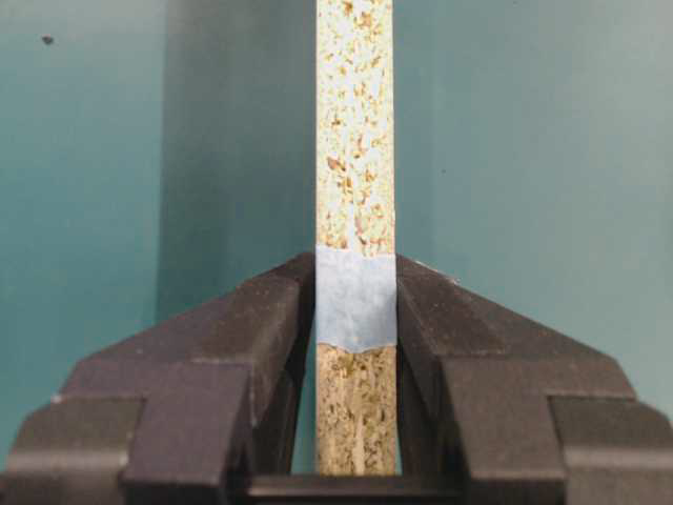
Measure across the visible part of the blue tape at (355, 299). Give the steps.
Physical span ≈ 2.3 cm
Edge pixels: (355, 251), (355, 351)
Apparent span = 351 - 251 = 100 px
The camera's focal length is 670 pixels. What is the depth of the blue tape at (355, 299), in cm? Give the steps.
Depth = focal length * physical span / apparent span = 670 * 2.3 / 100 = 15.4 cm
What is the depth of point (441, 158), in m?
0.19
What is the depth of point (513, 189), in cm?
18.9
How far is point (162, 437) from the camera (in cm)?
6.9
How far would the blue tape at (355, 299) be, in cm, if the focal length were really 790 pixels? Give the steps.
Depth = focal length * physical span / apparent span = 790 * 2.3 / 100 = 18.2 cm
